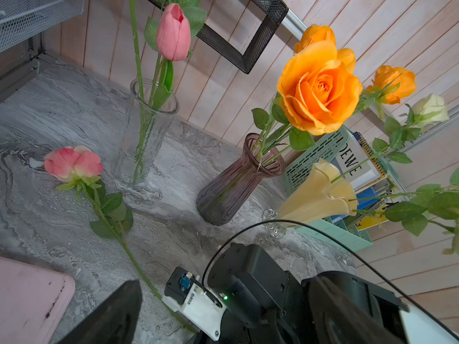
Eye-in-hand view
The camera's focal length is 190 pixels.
What's nearer the fingertips, the pink bud near (173,30) or the marble?
A: the marble
B: the pink bud
B
With depth held fixed, what translation aligns the gripper with the pink tray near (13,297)?
A: 25.2 cm to the right, 13.6 cm down
B: 25.2 cm to the right, 13.6 cm up
C: 25.2 cm to the left, 13.6 cm up
D: 25.2 cm to the left, 13.6 cm down
D
Measured only along the gripper's pointing direction, how far away from the fingertips is the pink tray?
A: 4.9 cm
B: 8.0 cm
C: 1.8 cm
D: 3.0 cm
B
